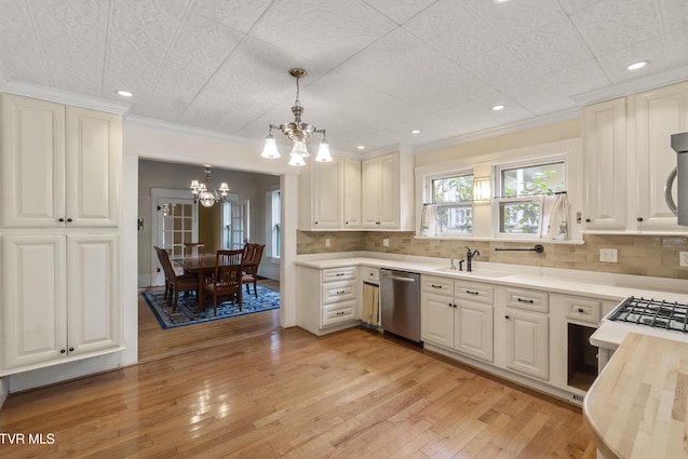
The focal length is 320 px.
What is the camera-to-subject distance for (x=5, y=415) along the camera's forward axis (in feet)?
7.34

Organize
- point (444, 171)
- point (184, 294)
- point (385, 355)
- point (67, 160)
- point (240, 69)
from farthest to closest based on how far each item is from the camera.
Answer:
point (184, 294), point (444, 171), point (385, 355), point (67, 160), point (240, 69)

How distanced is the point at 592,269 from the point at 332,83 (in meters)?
2.67

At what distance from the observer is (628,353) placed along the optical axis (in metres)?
1.18

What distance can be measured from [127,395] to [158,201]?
17.1ft

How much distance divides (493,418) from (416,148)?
3079 millimetres

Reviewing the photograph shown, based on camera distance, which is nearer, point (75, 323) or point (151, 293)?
point (75, 323)

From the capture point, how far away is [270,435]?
2044 mm

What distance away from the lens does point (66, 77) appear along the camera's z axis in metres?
2.21

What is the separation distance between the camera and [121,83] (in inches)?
91.0

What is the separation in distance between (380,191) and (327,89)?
2.08m

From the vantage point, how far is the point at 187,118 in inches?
120

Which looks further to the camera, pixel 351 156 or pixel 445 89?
pixel 351 156

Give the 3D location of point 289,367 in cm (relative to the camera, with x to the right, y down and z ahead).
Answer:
(-51, 130, 300)

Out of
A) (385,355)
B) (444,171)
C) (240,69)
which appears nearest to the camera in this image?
(240,69)

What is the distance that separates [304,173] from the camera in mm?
4190

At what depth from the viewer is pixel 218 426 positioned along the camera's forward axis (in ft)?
7.00

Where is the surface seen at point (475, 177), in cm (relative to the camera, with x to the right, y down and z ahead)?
(147, -58, 357)

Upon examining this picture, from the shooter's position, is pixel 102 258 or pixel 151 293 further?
pixel 151 293

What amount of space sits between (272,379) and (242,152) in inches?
97.1

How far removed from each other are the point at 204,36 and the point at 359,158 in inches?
118

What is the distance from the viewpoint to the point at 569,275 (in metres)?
2.87

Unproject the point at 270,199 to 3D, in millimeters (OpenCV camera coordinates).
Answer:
(-1736, -713, 7555)
